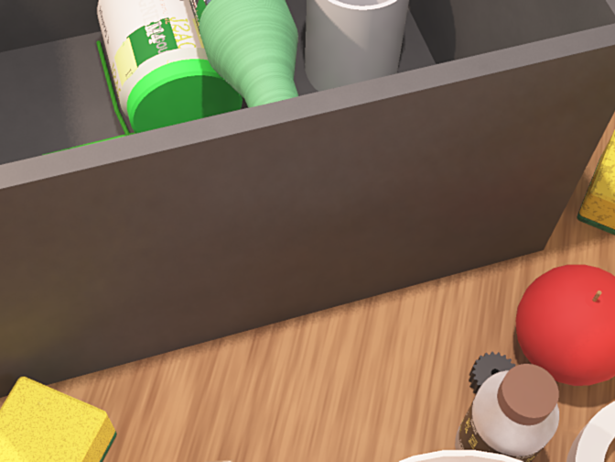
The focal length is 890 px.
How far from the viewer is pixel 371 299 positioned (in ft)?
2.008

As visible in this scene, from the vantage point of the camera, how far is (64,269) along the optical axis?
0.463 metres

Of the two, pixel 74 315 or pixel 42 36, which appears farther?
pixel 42 36

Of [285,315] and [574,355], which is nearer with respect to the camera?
[574,355]

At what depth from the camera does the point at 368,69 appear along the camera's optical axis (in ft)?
2.168

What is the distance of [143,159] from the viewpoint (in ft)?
1.327

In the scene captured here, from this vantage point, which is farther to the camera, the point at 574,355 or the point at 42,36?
the point at 42,36

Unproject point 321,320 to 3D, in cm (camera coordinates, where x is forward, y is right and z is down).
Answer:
(60.3, 1.0, 6.0)

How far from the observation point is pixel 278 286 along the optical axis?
0.556 m

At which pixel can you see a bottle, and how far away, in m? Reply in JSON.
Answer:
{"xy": [512, 414], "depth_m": 0.474}

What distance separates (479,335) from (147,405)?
223mm

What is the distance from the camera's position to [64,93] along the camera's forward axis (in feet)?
2.269

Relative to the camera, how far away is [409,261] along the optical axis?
583 millimetres

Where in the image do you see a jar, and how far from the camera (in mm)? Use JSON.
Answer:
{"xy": [161, 64], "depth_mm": 601}

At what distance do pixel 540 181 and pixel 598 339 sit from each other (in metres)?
0.100

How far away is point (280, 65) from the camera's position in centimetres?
53.7

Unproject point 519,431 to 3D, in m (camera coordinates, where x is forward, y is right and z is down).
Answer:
(0.482, 0.114, 0.108)

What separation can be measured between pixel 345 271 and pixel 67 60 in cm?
30.4

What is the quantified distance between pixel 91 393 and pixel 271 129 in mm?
251
